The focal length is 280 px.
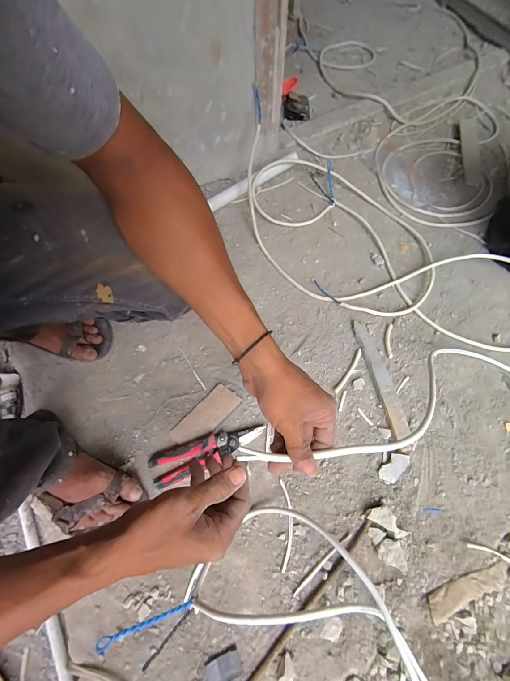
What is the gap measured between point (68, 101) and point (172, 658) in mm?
671

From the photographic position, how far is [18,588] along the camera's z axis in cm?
22.7

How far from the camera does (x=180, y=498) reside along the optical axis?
0.849ft

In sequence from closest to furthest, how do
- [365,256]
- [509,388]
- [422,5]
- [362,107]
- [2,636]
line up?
[2,636]
[509,388]
[365,256]
[362,107]
[422,5]

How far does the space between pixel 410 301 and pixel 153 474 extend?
64.5 cm

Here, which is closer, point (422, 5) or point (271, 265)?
point (271, 265)

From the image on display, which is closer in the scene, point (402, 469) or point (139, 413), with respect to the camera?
point (402, 469)

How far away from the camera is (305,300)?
0.651m

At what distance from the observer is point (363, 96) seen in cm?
84.1

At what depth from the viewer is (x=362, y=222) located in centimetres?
73.8

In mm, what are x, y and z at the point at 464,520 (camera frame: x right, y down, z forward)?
(350, 301, 474)

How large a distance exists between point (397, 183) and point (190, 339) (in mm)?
704

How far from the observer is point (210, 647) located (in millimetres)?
419

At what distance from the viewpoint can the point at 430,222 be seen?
744mm

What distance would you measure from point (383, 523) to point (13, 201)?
0.677 meters

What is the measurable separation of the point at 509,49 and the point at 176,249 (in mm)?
1470

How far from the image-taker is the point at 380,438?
20.71 inches

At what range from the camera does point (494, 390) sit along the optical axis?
1.855ft

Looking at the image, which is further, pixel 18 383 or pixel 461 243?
pixel 461 243

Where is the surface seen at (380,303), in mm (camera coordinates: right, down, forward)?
(287, -84, 649)

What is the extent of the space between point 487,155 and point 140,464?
124.1 cm

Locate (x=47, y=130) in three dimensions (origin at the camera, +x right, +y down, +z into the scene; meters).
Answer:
(-0.152, -0.154, 0.207)

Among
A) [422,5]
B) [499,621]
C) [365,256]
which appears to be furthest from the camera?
[422,5]
